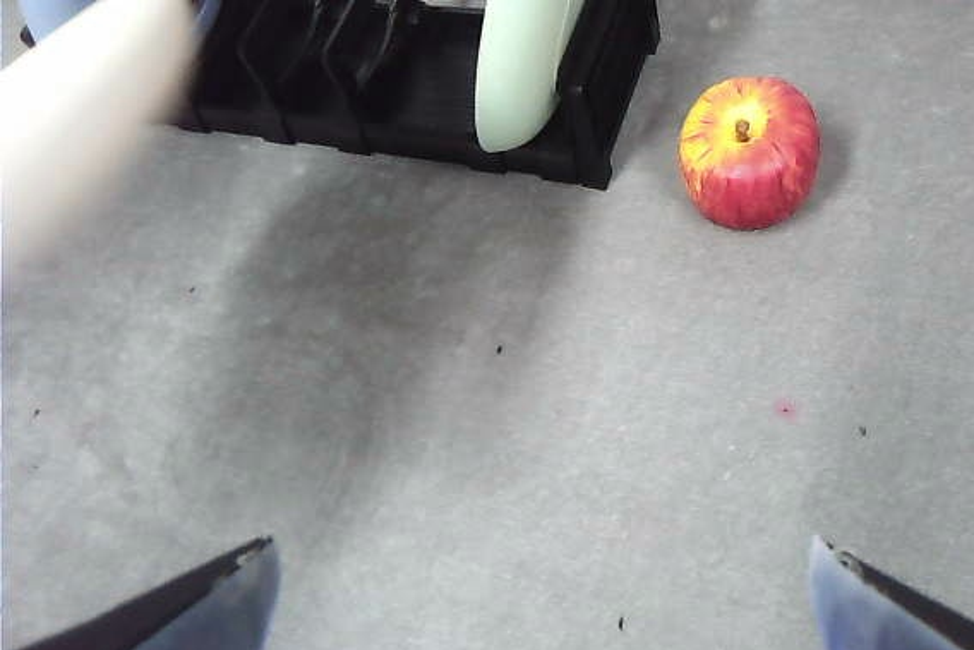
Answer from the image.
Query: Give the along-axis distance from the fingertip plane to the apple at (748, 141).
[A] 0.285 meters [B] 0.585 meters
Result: [A] 0.285 meters
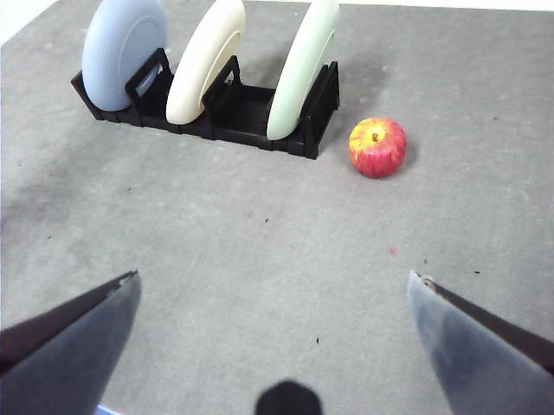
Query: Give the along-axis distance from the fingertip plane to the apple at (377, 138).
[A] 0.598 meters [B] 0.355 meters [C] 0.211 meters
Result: [B] 0.355 meters
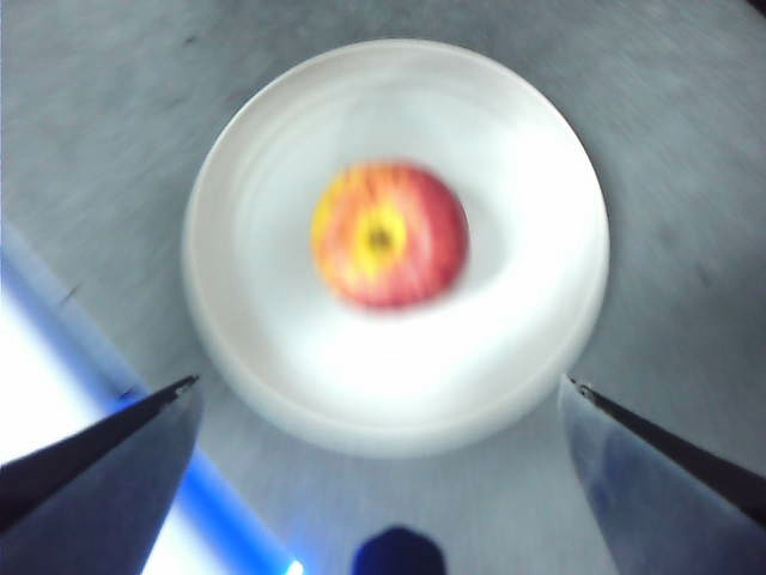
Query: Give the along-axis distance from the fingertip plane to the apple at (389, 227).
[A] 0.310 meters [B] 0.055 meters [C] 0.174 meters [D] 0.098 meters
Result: [D] 0.098 meters
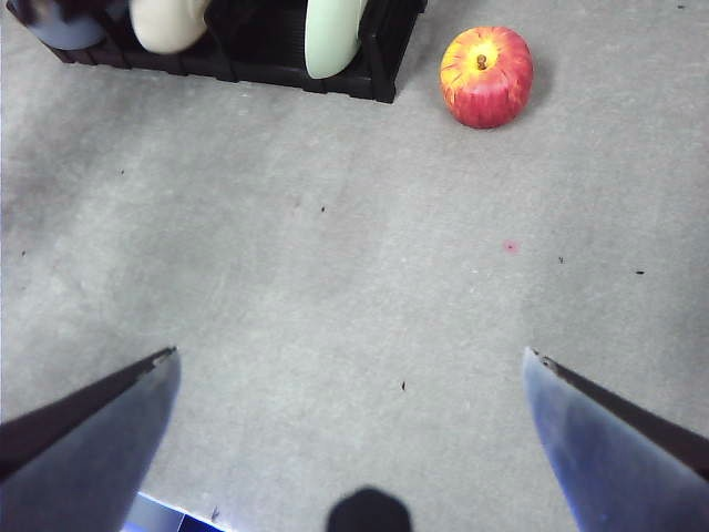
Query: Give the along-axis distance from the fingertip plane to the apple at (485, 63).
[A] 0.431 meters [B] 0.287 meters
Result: [B] 0.287 meters
